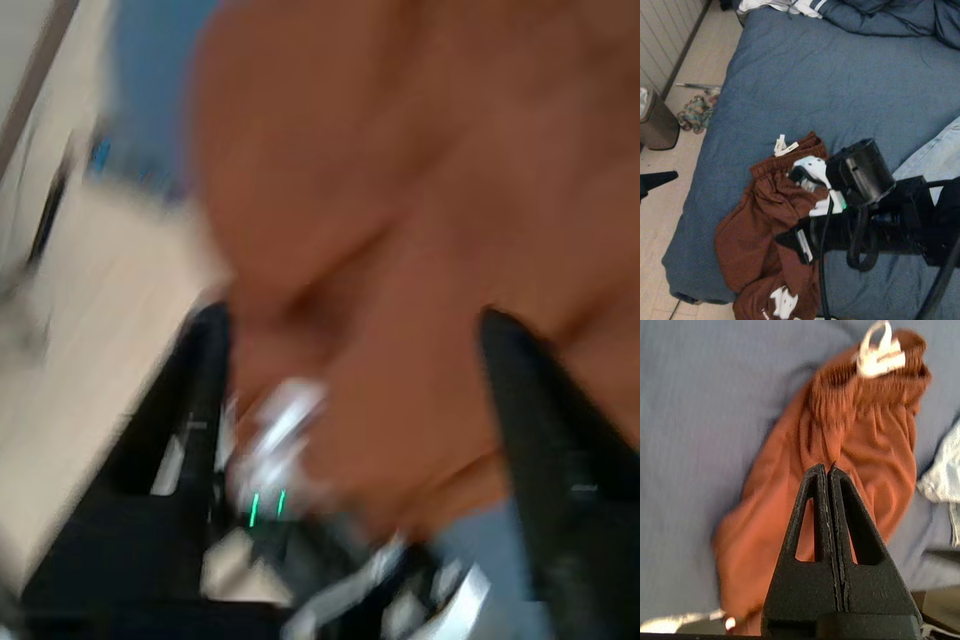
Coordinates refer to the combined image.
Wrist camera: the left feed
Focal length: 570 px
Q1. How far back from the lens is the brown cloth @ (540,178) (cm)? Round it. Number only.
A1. 19

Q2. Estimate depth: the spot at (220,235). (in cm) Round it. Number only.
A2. 28

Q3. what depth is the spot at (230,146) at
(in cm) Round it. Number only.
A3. 26

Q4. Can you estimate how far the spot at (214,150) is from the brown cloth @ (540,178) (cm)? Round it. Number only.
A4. 15

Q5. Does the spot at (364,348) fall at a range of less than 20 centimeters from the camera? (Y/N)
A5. N.

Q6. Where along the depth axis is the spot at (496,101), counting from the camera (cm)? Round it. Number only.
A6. 20

